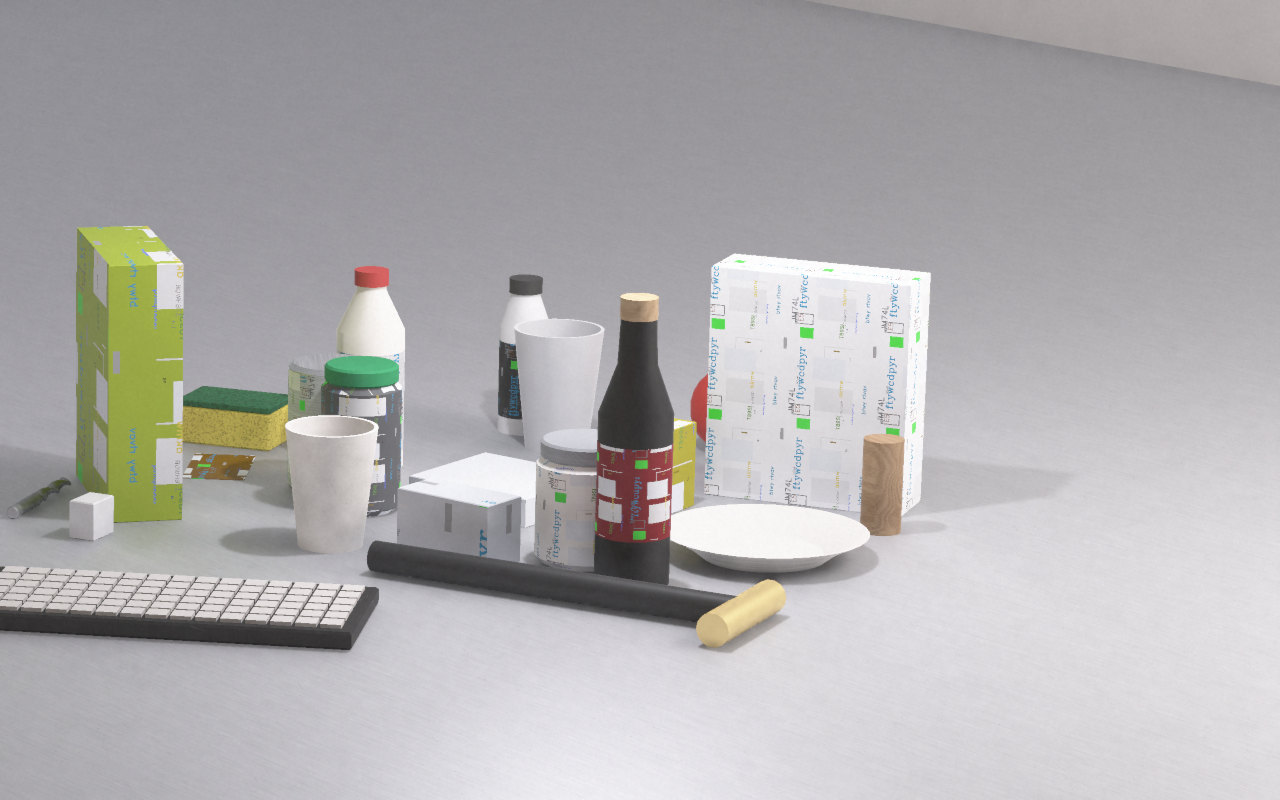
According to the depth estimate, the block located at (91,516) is 11.6 ft from the camera.
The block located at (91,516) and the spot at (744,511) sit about 1.8 ft from each other.
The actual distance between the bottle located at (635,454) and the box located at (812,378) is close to 1.0 ft.
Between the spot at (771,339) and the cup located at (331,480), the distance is 1.4 ft.
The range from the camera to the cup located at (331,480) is 11.5 ft.
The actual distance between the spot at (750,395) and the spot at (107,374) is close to 1.8 ft.
